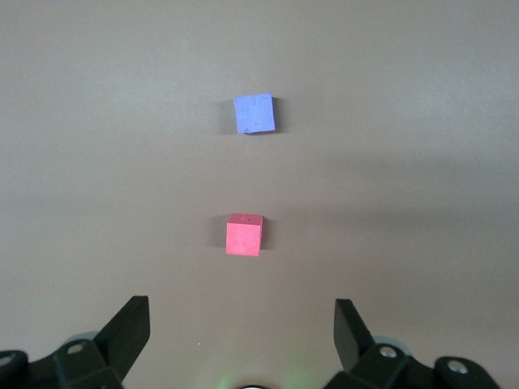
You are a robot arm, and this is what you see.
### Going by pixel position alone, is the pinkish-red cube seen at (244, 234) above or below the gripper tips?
Above.

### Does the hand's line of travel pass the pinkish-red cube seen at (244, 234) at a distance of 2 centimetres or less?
No.

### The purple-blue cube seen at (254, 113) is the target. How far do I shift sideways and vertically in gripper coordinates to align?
0.3 centimetres to the left, 16.9 centimetres up.

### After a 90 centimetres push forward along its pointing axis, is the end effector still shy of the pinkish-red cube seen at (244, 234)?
No.

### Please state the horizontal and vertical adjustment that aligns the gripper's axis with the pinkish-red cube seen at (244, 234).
2.1 centimetres to the left, 3.7 centimetres down.

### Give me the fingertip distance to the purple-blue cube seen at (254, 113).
Roughly 39.8 centimetres.

